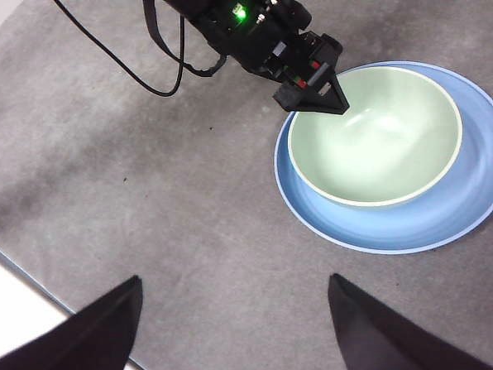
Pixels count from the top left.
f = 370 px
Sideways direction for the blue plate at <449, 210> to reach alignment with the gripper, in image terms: left.
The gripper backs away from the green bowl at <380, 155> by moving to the left.
